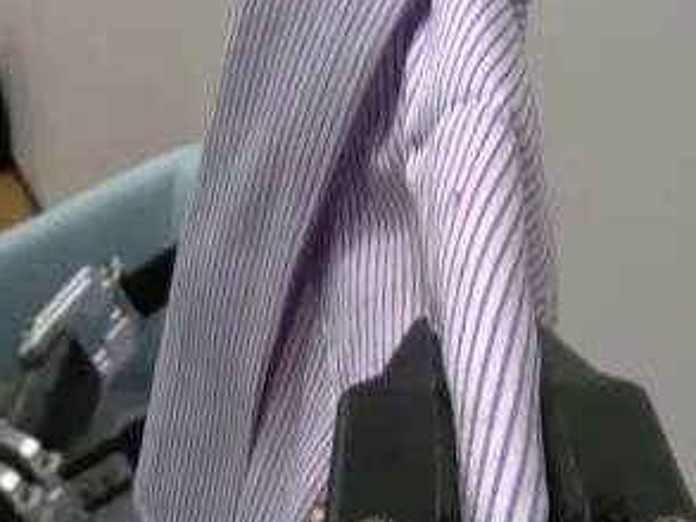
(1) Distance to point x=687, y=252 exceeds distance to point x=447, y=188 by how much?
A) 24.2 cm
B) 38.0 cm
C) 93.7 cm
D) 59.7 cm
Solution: D) 59.7 cm
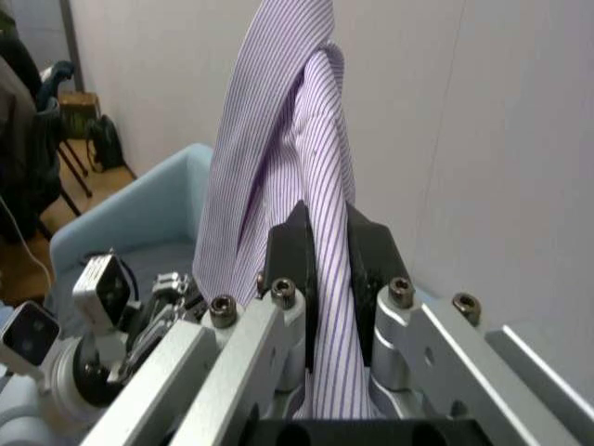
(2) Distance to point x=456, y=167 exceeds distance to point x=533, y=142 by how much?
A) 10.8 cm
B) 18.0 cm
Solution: A) 10.8 cm
